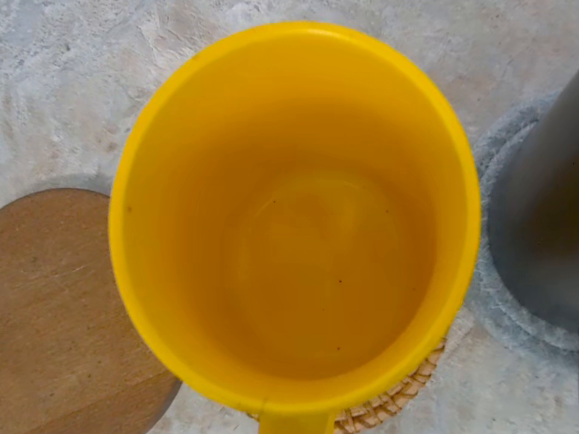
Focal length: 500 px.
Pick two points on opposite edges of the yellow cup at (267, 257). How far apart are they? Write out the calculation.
True size ≈ 7.7 cm
Endpoints: (120, 162), (423, 358)
Size in the image = √((423 - 120)² + (358 - 162)²) = 361 px
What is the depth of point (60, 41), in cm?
23.2
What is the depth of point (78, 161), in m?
0.225
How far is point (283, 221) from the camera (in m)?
0.198
